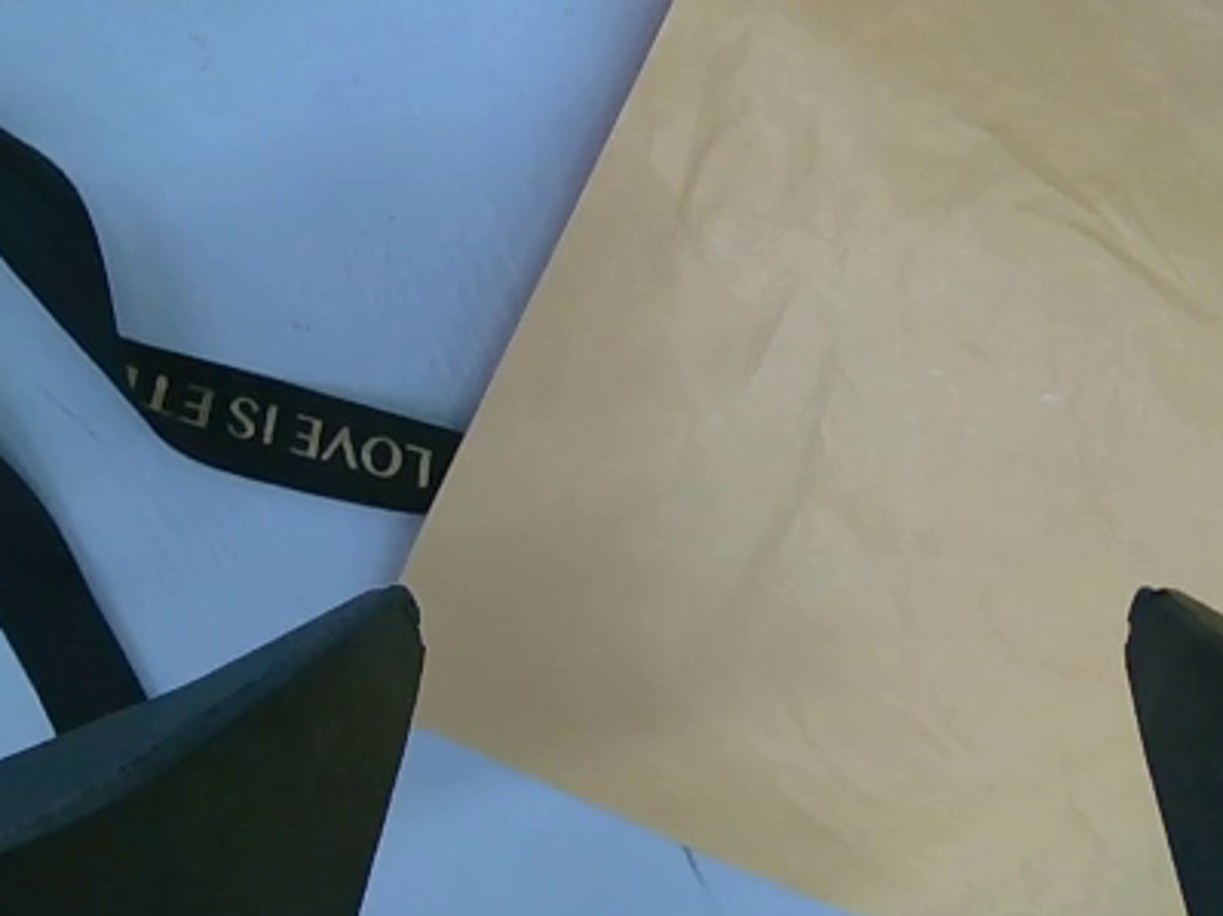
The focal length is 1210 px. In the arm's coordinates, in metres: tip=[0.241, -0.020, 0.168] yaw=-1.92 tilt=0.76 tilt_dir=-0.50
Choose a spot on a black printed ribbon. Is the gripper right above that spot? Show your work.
Black printed ribbon: pixel (259, 424)
Where the gripper would land: (688, 469)
Gap right in the picture: about -0.101 m
Gap up in the picture: about 0.013 m
Picture right, in the arm's axes = (cos(yaw), sin(yaw)) = (cos(-1.92), sin(-1.92)) = (-0.342, -0.940)
Picture up, in the arm's axes = (-sin(yaw), cos(yaw)) = (0.940, -0.342)
Move = gap right * picture right + gap up * picture up = -0.101 * (-0.342, -0.940) + 0.013 * (0.940, -0.342) = (0.047, 0.090) m
New position = tip + move = (0.241, -0.020) + (0.047, 0.090) = (0.288, 0.070) m
Distance to move = sqrt(0.047^2 + 0.090^2) = 0.102 m
Lined up (within 0.02 m)? 0.102 >= 0.02, so no
